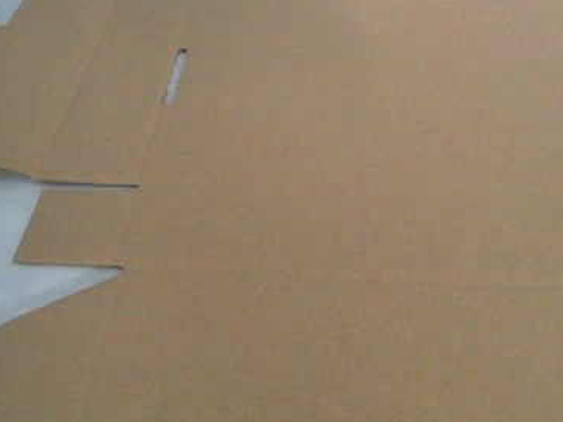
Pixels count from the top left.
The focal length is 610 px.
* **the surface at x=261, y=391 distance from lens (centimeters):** 17.1
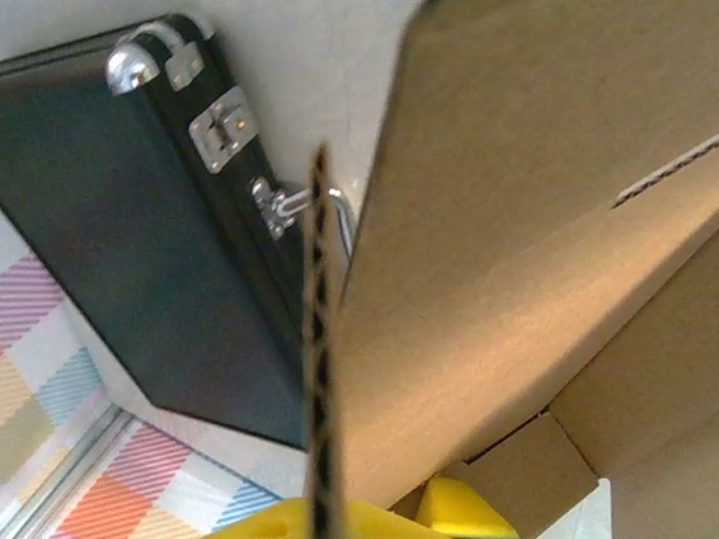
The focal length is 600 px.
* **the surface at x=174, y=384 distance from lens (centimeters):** 44.7
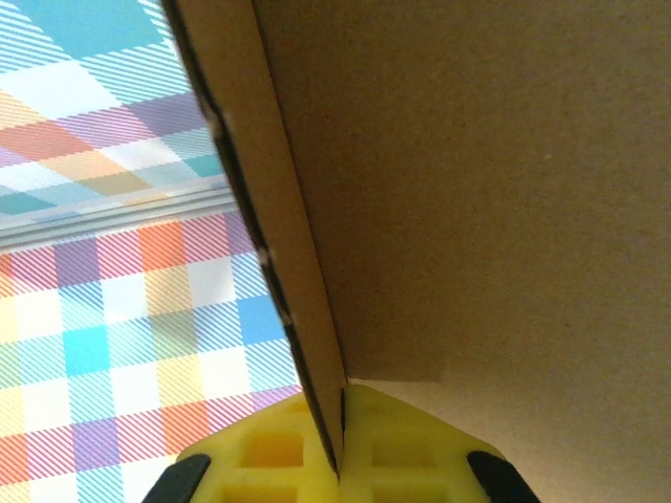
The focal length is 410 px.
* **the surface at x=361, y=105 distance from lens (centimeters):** 6.8
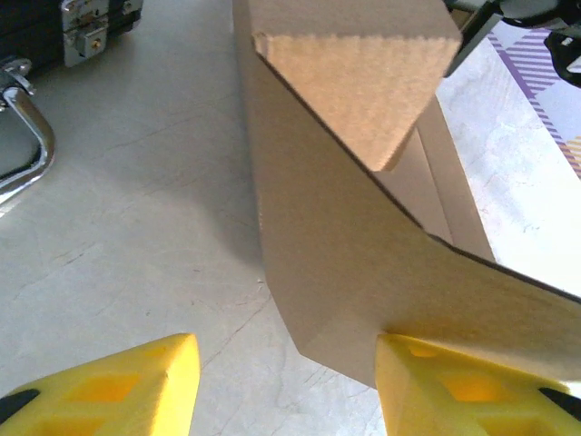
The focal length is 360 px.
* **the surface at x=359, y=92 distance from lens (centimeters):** 7.5
